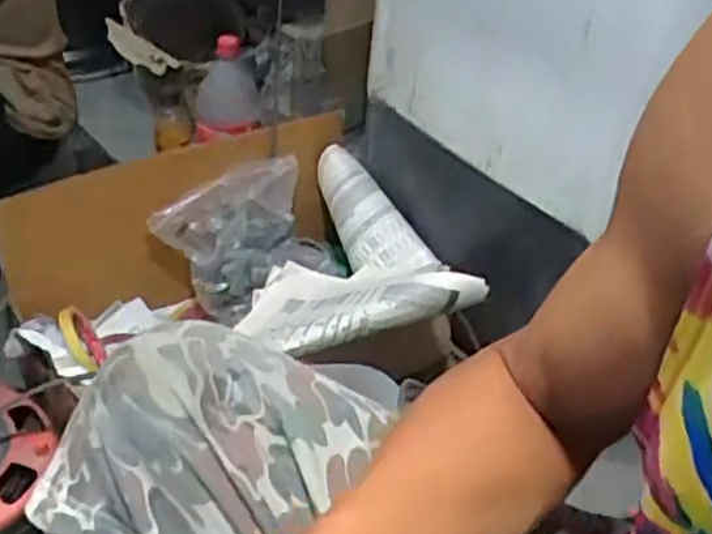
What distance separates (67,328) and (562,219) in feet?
1.803

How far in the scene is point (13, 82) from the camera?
0.831 meters

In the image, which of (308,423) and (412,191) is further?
(412,191)

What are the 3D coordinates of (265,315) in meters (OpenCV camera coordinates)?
(-0.101, 0.054, 0.912)

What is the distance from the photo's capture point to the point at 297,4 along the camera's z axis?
92.9 centimetres

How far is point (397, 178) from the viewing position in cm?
102.3

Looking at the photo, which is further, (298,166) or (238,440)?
(298,166)

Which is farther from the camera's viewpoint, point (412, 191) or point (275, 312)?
point (412, 191)

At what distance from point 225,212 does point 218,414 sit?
1.823 ft

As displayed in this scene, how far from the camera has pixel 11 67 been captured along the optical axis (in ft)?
2.720

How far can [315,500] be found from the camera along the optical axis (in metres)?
0.427

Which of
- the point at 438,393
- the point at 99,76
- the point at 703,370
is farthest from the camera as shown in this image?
the point at 99,76

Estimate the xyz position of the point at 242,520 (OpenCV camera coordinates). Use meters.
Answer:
(-0.060, 0.134, 0.428)

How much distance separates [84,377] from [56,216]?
0.215 metres

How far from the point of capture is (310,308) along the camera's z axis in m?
0.906

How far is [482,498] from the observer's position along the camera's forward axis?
378mm

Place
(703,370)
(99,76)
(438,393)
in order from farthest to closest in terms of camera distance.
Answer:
(99,76) → (438,393) → (703,370)

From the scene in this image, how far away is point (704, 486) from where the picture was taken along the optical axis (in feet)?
0.993

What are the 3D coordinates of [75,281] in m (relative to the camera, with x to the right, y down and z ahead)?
(-0.345, 0.018, 0.995)

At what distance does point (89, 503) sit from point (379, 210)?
0.580 meters

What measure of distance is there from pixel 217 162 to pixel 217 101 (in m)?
0.199

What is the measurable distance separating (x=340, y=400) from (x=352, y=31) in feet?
3.184

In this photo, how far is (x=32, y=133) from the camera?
0.890m
